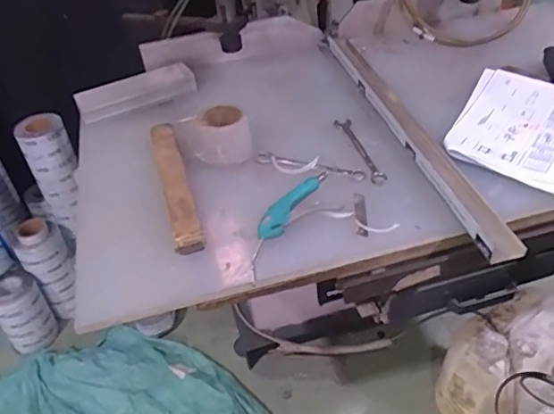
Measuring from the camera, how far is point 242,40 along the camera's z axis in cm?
124.1

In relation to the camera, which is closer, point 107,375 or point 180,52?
point 180,52

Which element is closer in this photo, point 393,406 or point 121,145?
point 121,145

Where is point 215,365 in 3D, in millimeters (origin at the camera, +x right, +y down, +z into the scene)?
(-200, 519, 1760)

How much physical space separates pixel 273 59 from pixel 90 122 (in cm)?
44.8

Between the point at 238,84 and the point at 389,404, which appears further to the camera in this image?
the point at 389,404

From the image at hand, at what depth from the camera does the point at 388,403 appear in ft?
5.343

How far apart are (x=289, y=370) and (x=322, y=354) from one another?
121mm

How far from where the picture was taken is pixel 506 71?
43.73 inches

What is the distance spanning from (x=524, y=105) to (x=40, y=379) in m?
1.652

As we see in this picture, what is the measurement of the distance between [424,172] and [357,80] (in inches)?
14.85

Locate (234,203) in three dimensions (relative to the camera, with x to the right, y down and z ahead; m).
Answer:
(-0.073, -0.005, 0.920)

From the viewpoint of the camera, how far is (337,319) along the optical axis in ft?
5.696

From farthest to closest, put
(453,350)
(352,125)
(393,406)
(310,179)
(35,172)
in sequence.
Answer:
(35,172) > (393,406) > (453,350) > (352,125) > (310,179)

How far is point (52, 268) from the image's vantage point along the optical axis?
6.118 ft

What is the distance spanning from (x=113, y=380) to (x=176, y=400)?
0.700 feet

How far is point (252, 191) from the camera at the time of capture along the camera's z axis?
0.941 metres

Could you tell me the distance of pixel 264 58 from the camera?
1.278m

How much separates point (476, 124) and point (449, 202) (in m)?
0.255

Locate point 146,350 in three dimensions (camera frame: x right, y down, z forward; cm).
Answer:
(-44.5, 48.8, 182.9)

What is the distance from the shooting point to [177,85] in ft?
3.984

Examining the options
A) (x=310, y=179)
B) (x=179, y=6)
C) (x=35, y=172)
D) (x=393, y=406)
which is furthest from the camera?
(x=35, y=172)

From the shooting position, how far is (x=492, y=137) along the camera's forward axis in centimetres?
97.3
